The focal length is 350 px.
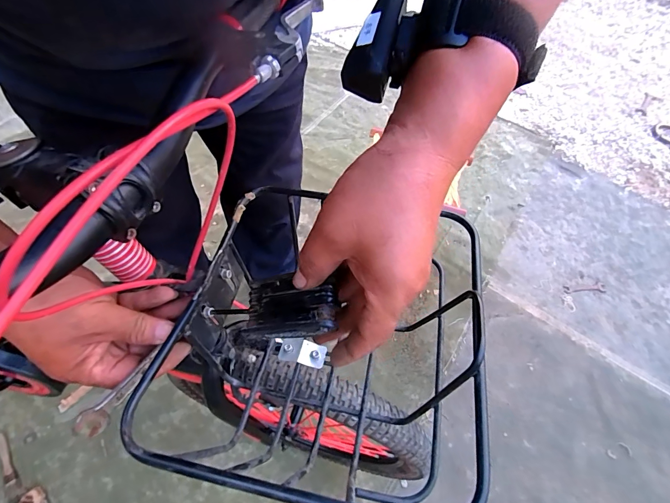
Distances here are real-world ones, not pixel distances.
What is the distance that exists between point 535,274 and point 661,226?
560 millimetres

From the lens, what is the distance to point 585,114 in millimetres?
1792

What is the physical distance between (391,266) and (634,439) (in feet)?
3.635

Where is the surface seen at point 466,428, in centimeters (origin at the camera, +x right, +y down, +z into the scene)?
(32.7, 44.0, 86.6)

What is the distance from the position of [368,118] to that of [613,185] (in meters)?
1.044

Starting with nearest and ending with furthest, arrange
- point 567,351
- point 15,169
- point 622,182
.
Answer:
1. point 15,169
2. point 567,351
3. point 622,182

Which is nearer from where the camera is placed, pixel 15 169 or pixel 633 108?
pixel 15 169

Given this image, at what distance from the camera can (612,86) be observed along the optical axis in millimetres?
2031

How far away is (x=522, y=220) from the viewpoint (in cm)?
130.3

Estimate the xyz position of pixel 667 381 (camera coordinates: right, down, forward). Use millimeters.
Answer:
(920, 359, 960)

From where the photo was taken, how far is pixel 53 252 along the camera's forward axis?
0.138m

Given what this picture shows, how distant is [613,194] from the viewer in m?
1.383

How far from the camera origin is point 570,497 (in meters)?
0.797

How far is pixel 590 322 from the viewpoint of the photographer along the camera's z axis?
105.6 centimetres

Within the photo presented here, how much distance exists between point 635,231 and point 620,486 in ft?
2.868

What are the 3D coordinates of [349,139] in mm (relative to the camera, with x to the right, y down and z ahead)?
(61, -455, 1416)

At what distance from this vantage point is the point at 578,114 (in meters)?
1.795

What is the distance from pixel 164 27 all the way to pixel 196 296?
7.91 inches

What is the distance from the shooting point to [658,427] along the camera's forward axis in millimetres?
894

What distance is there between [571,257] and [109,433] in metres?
1.452

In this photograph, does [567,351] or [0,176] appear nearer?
[0,176]

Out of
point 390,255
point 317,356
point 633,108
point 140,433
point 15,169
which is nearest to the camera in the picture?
point 390,255

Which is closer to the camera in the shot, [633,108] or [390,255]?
[390,255]
